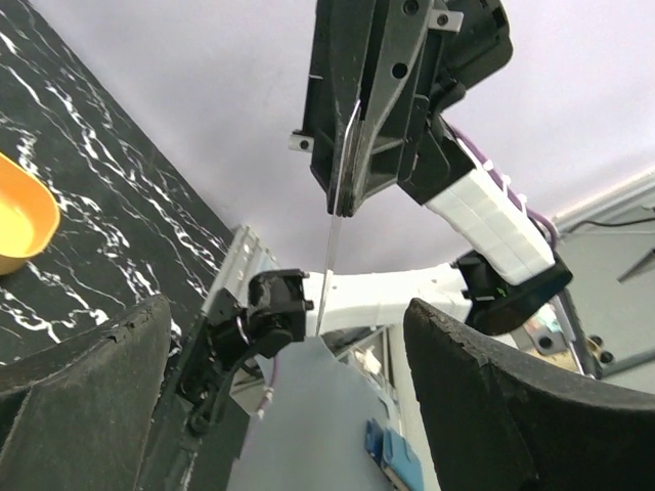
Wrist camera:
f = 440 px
### The point at x=363, y=184 and the point at x=235, y=243: distance (metres)? Format: JSON
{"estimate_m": 0.570}

### Quick one: depth of the point at x=280, y=133 (metres)? Format: JSON
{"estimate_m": 0.719}

### Range to the point at x=504, y=427 (metres)? Format: JSON
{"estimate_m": 0.079}

### Compute the depth of the point at x=212, y=34 in camera coordinates. (in metres) Format: JSON
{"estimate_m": 0.642}

### Please verify whether the lens is less than 0.33 m from the point at x=235, y=243. Format: JSON
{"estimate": false}

